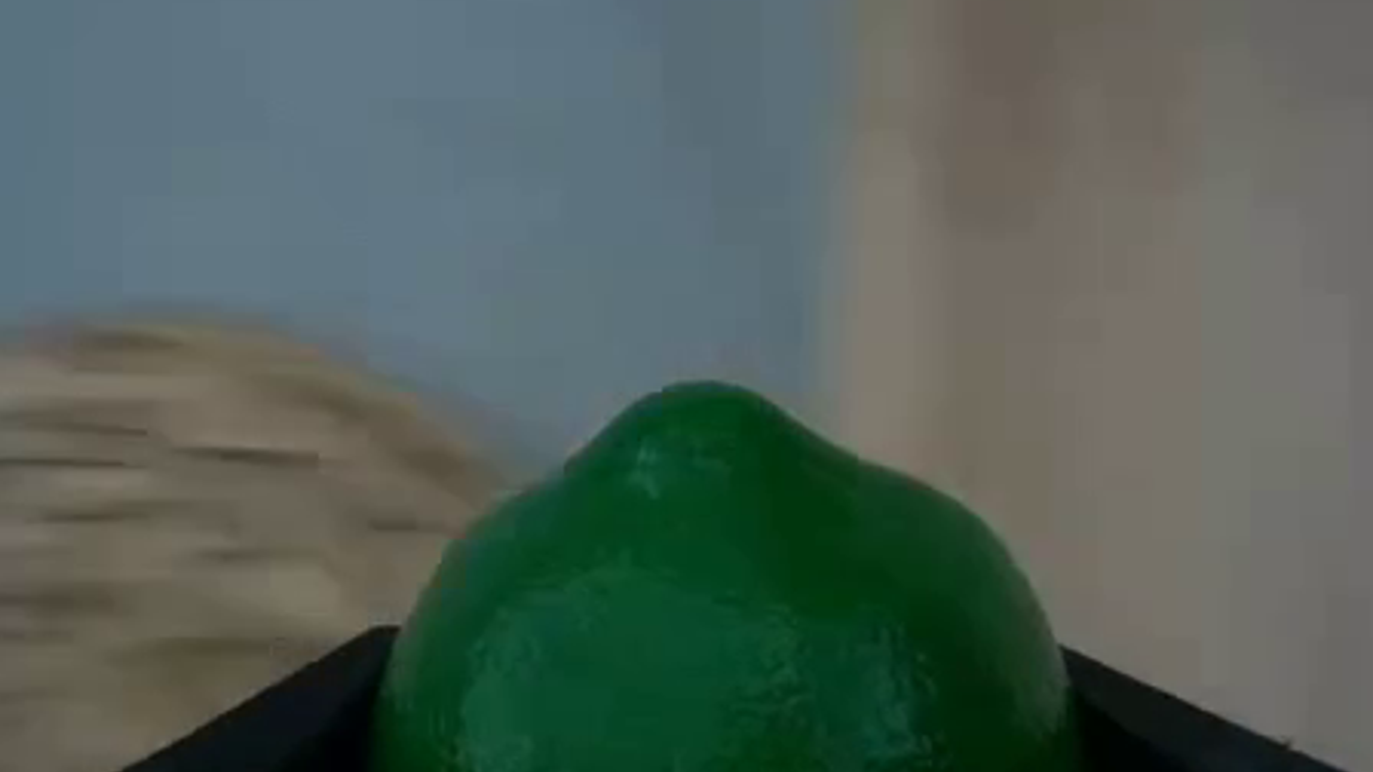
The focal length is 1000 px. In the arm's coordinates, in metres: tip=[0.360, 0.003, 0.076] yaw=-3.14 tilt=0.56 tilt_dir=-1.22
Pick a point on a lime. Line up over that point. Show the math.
Lime: pixel (724, 752)
Where the gripper would land: (711, 684)
Offset right in the image: about 0.006 m
Offset up in the image: about -0.005 m
Image right, in the arm's axes = (cos(yaw), sin(yaw)) = (cos(-3.14), sin(-3.14)) = (-1.000, -0.002)
Image up, in the arm's axes = (-sin(yaw), cos(yaw)) = (0.002, -1.000)
Move = offset right * image right + offset up * image up = 0.006 * (-1.000, -0.002) + (-0.005) * (0.002, -1.000) = (-0.006, 0.005) m
Goal = tip + move = (0.360, 0.003) + (-0.006, 0.005) = (0.354, 0.008) m
Distance to move = sqrt((-0.006)^2 + 0.005^2) = 0.008 m
Lined up to begin with (within 0.02 m)? 0.008 < 0.02, so yes
